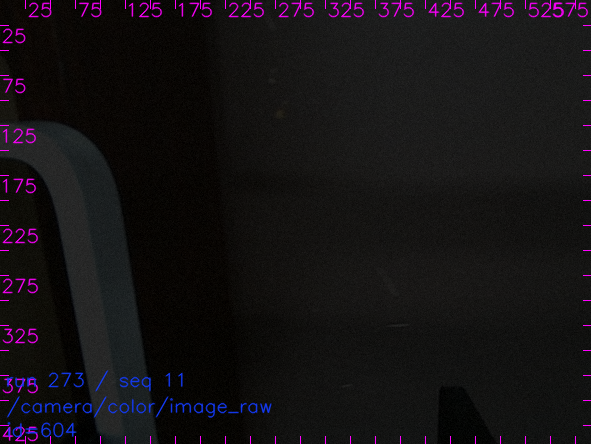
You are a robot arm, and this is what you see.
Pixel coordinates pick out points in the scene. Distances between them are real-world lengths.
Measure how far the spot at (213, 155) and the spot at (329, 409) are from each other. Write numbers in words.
fifteen centimetres
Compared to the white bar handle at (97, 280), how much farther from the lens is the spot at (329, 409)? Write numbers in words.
seventeen centimetres
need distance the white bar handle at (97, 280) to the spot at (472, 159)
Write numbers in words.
eighteen centimetres
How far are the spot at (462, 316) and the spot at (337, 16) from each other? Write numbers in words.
sixteen centimetres
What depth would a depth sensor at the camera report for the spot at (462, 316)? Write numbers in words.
twenty-five centimetres
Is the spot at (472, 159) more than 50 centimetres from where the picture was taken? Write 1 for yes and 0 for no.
0
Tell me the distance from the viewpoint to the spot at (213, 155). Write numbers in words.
twenty-six centimetres
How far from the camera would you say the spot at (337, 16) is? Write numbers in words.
twenty-three centimetres
